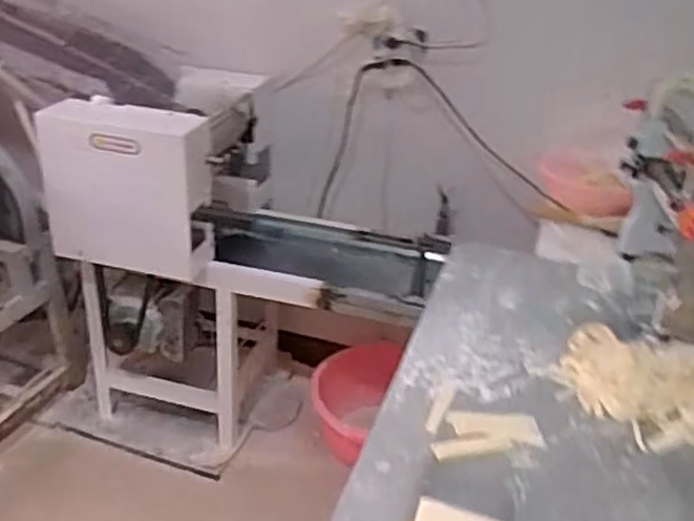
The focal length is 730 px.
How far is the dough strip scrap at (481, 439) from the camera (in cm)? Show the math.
Edges: (431, 445), (541, 432)
True size: about 14.4 cm
Size in the image = sqrt((541 - 431)^2 + (445 - 432)^2) = 111 px
Depth = focal length * true size / size in the image = 730 * 14.4 / 111 = 94.7 cm
